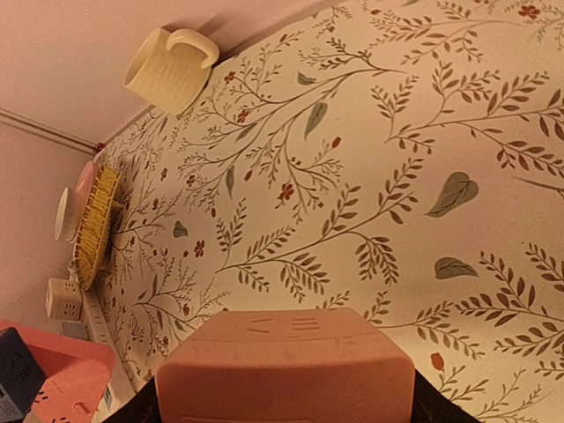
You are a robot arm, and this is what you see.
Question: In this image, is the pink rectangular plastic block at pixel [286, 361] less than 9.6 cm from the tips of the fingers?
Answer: Yes

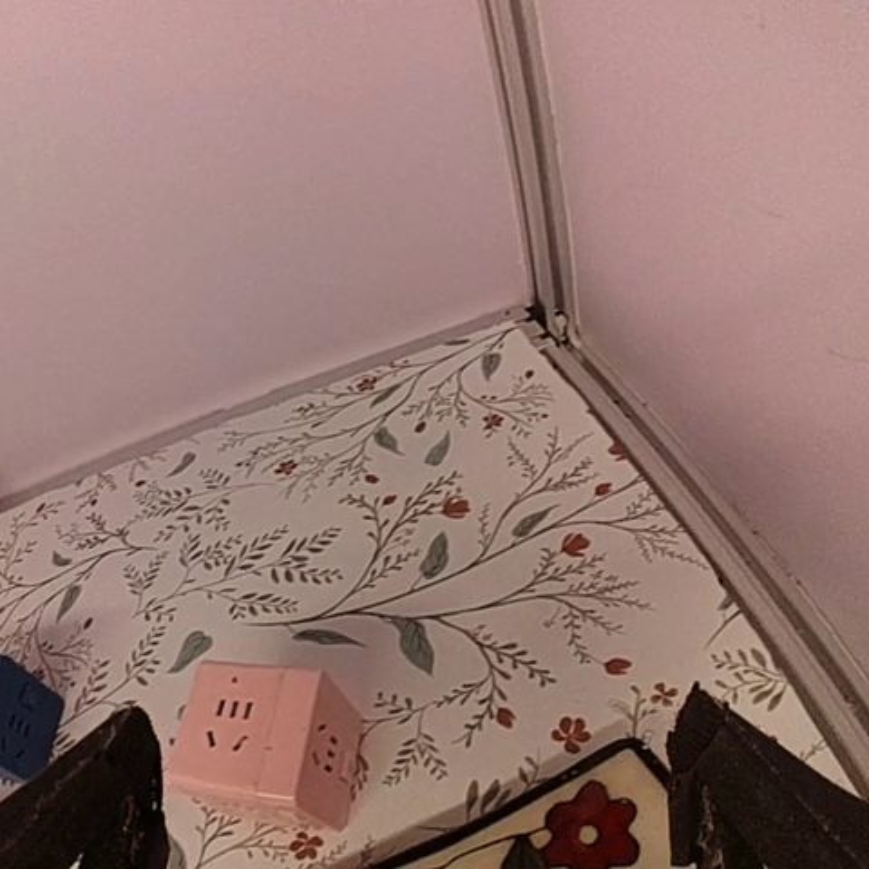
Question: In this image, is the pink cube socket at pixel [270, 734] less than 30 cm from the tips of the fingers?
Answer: Yes

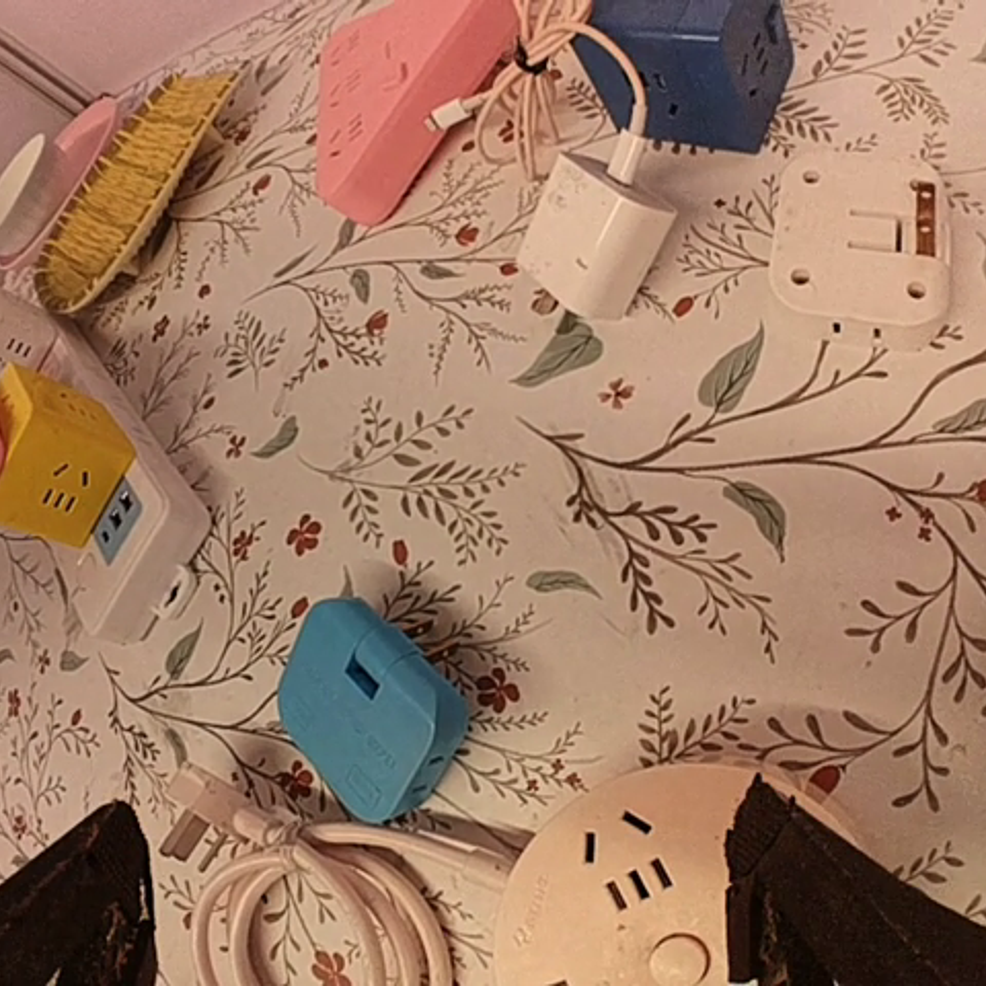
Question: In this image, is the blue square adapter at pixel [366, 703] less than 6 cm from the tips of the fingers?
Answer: No

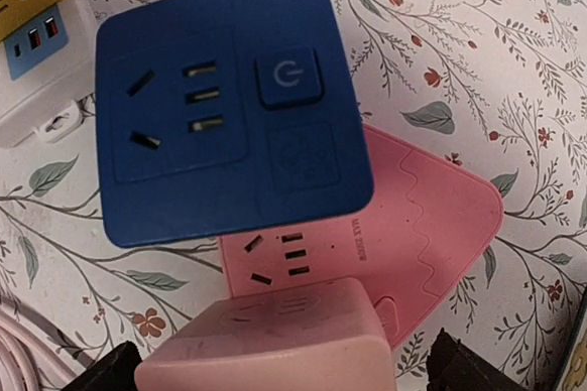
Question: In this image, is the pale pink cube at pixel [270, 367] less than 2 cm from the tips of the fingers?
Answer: No

